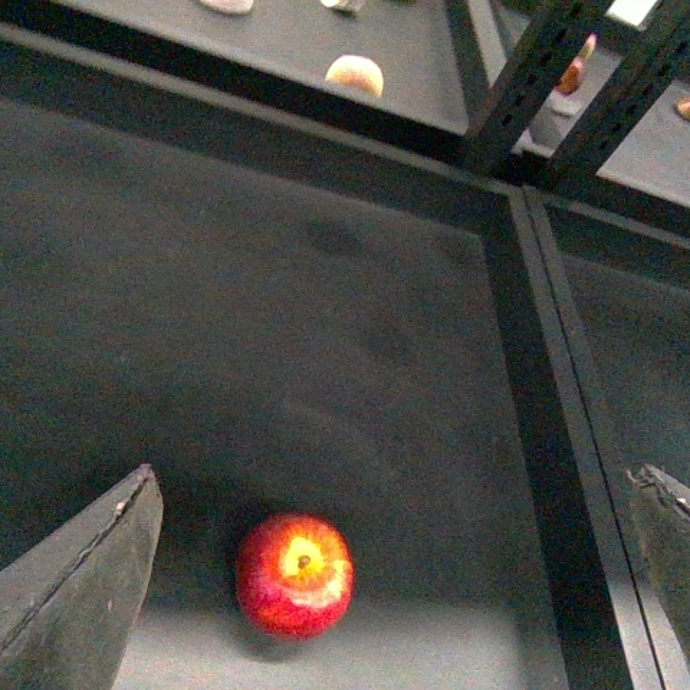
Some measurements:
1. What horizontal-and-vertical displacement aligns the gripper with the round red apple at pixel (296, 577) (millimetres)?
left: 35; down: 231
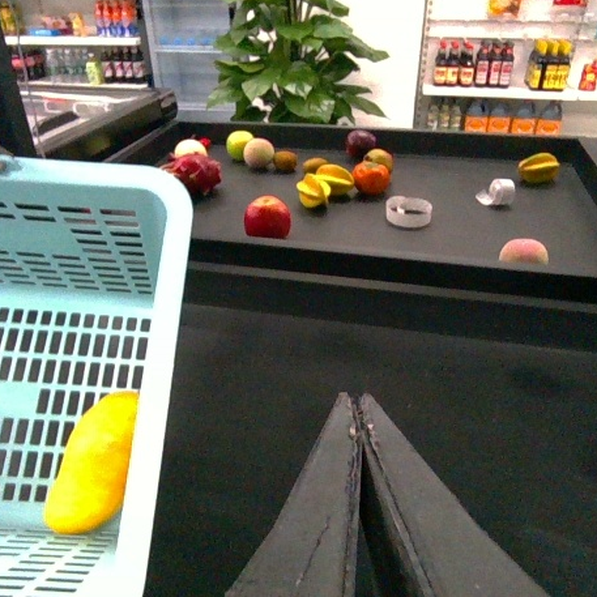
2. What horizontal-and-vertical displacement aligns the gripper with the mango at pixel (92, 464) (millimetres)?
left: 180; down: 268
